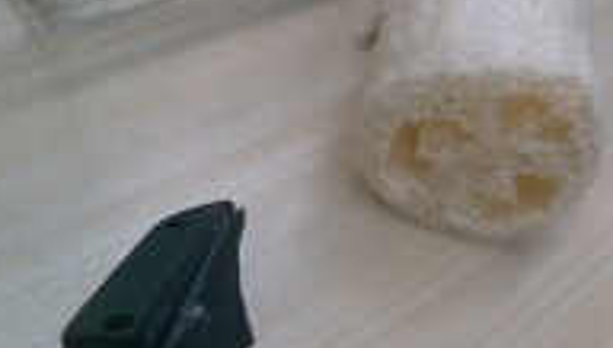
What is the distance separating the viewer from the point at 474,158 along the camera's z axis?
6.88 inches

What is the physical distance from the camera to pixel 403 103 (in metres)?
0.17

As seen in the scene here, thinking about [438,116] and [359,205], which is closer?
[438,116]

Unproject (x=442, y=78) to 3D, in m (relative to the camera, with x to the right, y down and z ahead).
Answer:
(0.031, -0.022, 0.157)

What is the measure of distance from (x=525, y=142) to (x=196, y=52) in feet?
0.33

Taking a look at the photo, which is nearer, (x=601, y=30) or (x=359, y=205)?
(x=359, y=205)

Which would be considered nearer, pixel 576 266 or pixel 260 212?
pixel 260 212

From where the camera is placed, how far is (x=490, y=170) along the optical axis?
177 millimetres

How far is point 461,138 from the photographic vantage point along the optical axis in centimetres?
17.1

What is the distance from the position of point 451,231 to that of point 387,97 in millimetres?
55

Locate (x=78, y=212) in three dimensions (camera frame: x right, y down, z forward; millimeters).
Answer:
(-55, 10, 174)

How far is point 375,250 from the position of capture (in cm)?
19.4

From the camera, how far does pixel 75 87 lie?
0.19 metres

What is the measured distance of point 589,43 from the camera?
17.3cm

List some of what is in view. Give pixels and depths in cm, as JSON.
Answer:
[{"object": "loofah", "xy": [480, 68], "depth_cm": 15.4}]

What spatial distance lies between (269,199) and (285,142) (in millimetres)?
20

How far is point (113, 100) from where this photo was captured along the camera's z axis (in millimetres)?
194

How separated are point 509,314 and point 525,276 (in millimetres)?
15
